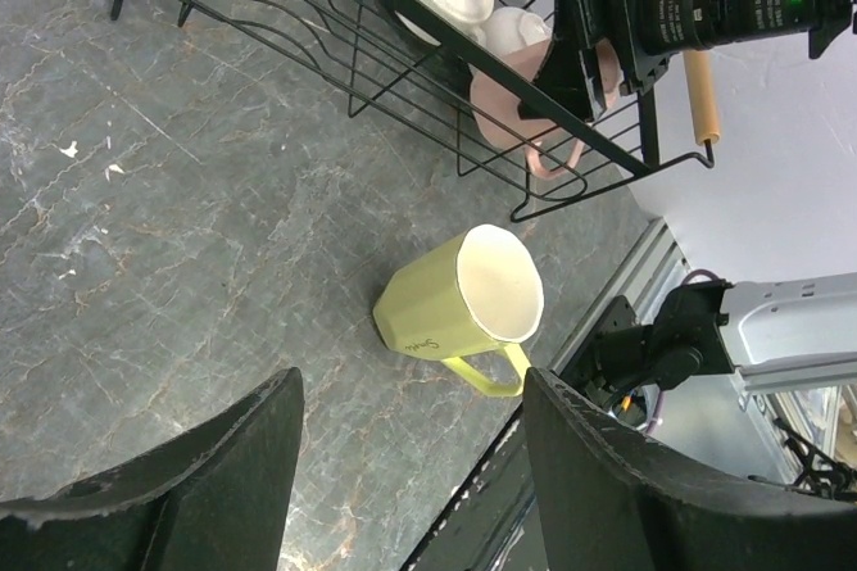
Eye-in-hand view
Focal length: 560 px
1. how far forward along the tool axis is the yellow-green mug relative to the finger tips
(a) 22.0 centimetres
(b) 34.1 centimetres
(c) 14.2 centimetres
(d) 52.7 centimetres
(c)
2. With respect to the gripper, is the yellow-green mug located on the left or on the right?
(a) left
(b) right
(b)
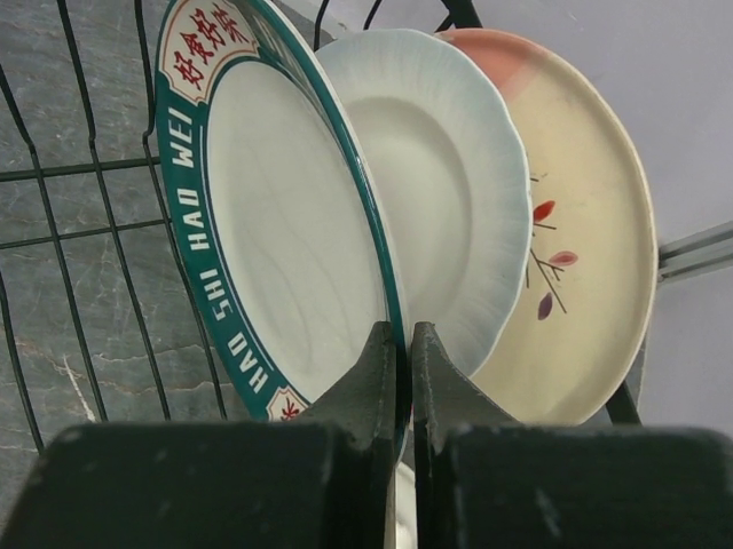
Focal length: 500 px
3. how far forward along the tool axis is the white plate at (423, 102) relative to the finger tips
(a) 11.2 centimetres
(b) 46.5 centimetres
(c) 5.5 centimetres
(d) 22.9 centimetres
(a)
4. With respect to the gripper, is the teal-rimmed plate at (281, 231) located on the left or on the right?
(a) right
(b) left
(b)
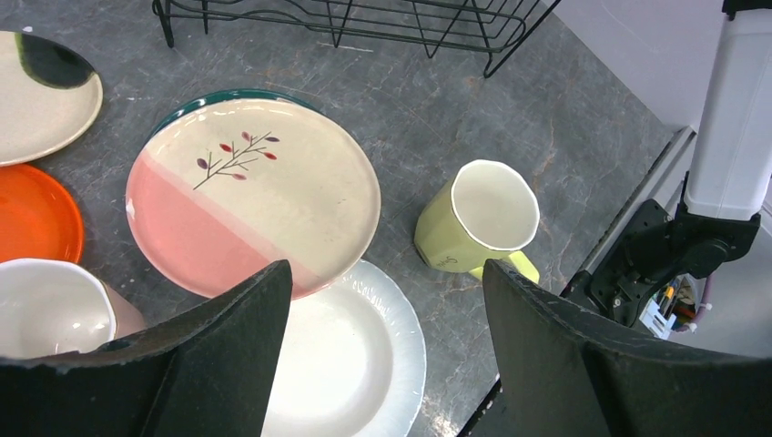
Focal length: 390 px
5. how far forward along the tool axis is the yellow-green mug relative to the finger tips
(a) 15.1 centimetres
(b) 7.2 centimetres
(a)
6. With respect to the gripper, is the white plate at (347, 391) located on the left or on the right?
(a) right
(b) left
(b)
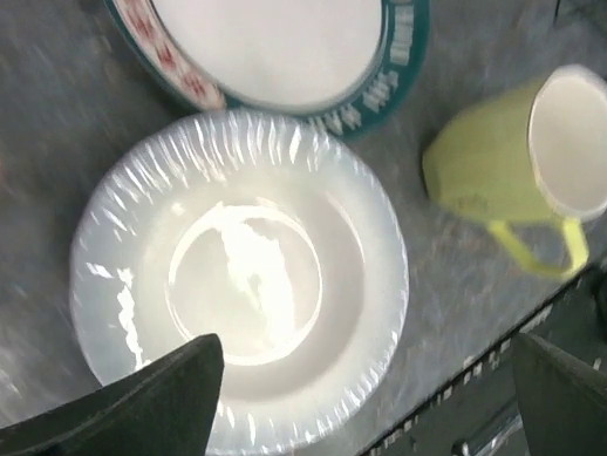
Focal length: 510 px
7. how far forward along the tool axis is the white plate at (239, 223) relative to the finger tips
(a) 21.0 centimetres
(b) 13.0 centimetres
(b)
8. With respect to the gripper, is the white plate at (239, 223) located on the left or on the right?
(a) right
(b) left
(b)
